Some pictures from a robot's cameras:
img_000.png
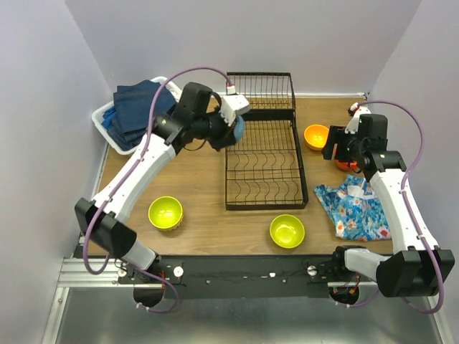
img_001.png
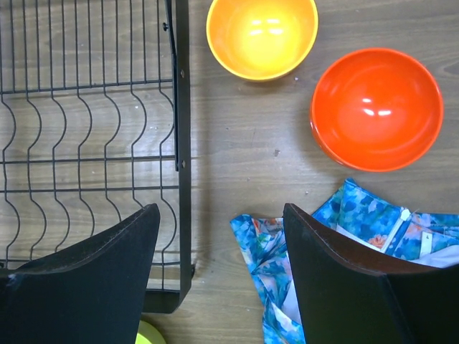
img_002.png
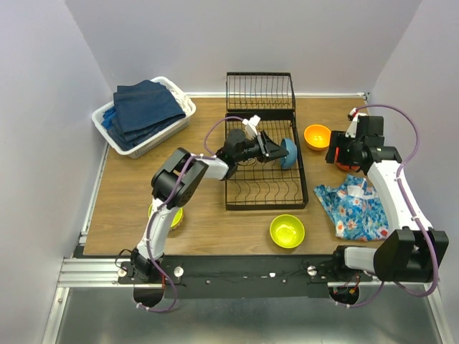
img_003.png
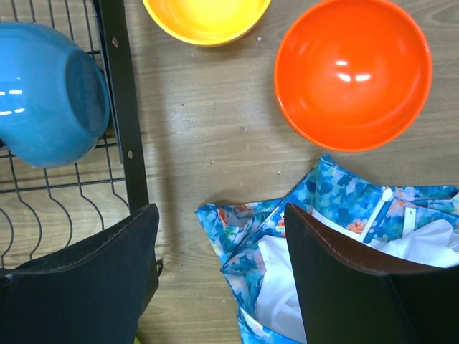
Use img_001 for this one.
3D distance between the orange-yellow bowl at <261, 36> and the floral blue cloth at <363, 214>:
22.3 cm
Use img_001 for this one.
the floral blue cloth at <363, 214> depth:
28.3 cm
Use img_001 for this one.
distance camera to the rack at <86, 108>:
36.7 cm
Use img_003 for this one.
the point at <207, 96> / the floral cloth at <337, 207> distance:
16.6 cm
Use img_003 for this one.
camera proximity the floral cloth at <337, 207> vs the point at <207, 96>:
The floral cloth at <337, 207>
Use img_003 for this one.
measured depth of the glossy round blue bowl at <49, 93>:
19.4 cm
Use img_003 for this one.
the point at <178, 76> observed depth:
28.9 cm
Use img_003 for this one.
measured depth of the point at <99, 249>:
8.7 cm
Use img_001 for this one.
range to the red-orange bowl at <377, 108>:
27.2 cm
